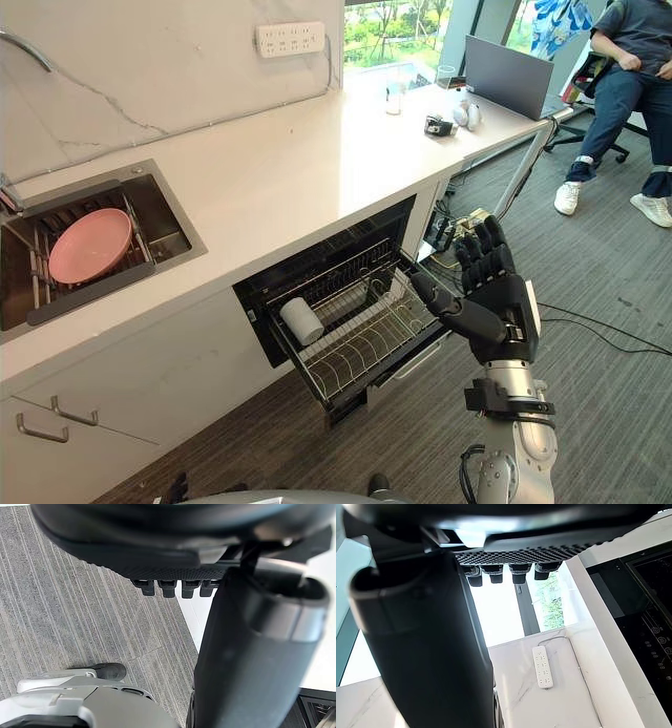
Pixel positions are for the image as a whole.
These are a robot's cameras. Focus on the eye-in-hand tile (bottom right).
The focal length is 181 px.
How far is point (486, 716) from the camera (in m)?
0.069
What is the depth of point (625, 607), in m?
0.440
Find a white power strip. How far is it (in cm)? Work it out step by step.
Pixel: (543, 666)
Edge pixels: (538, 646), (546, 688)
Apparent span = sqrt((546 - 538)^2 + (688 - 646)^2) = 43 px
Real span ≈ 22.1 cm
Depth = focal length * real span / apparent span = 181 * 22.1 / 43 = 93.0 cm
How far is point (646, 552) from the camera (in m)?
0.508
